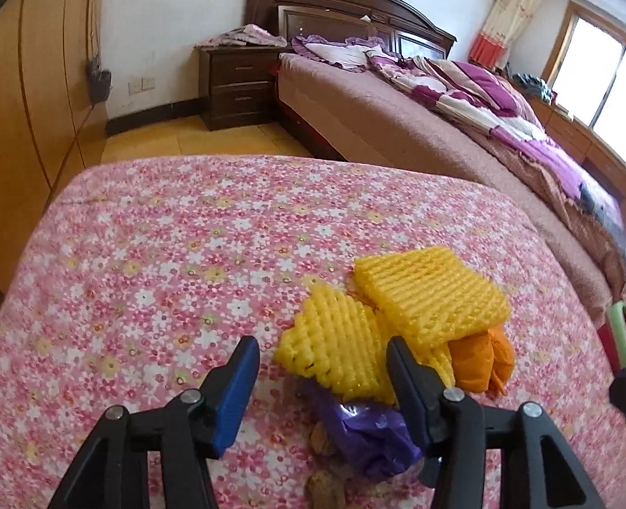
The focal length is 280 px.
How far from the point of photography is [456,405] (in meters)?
0.064

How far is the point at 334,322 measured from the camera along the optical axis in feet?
0.412

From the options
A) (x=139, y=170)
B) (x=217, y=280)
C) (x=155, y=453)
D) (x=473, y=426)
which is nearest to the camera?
(x=473, y=426)

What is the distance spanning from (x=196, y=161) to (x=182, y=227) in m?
0.090

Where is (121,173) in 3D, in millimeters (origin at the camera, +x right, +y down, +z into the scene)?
(-190, -83, 220)

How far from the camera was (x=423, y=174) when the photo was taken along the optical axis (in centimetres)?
29.4

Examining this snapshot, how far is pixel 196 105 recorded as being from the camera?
1.546 meters

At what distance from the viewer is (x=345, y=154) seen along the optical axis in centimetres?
111.3

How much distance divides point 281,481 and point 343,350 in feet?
0.230

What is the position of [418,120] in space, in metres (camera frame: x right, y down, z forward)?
(0.355, -0.466, 0.831)

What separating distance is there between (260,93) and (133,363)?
5.462 ft

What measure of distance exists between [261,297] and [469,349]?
0.398 ft

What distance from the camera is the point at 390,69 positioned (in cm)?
128.3

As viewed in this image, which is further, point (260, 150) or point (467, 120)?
point (260, 150)

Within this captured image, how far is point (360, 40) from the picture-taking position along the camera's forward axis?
1.546 meters

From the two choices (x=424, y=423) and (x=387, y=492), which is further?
(x=387, y=492)

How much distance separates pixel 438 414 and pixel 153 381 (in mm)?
129

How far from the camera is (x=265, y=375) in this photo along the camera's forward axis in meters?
0.129

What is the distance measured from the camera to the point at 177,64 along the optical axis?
128.1cm

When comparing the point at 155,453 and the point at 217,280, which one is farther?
the point at 217,280

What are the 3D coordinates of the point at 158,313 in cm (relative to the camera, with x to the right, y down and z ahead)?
(-8.9, 3.2, 14.1)

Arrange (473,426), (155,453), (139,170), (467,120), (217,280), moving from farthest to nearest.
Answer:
(467,120), (139,170), (217,280), (155,453), (473,426)

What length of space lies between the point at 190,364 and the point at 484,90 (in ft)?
5.727
